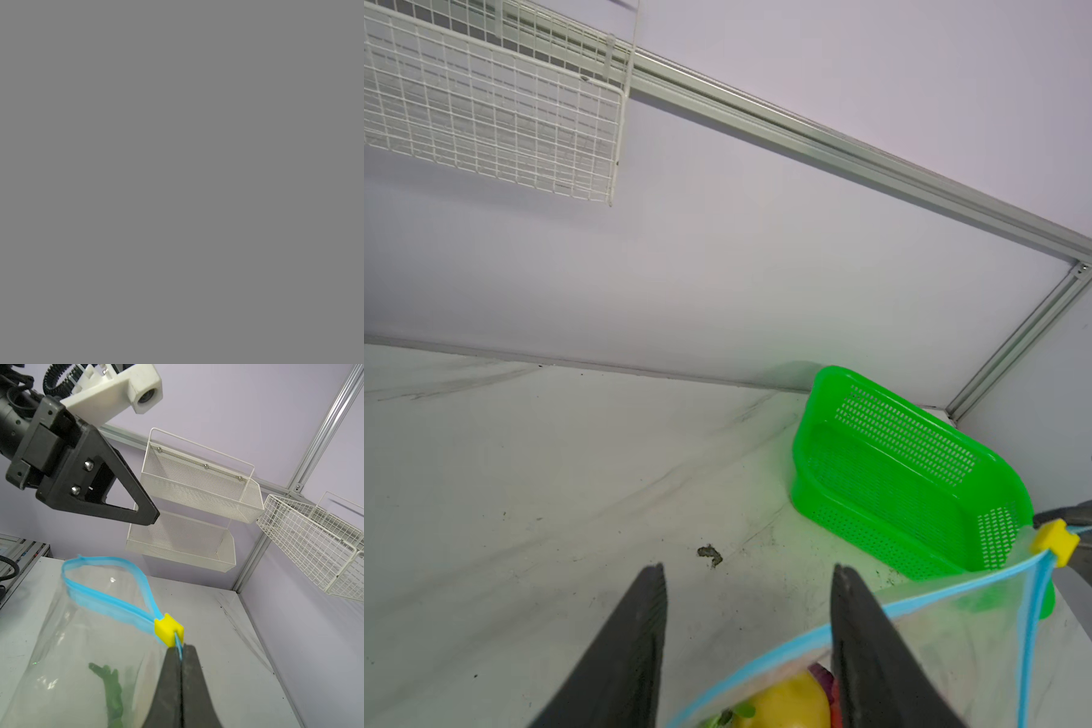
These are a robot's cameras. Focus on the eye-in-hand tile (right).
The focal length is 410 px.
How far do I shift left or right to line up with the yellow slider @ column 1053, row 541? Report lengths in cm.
Right by 10.7 cm
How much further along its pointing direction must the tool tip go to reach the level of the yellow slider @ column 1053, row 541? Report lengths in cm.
About 3.9 cm
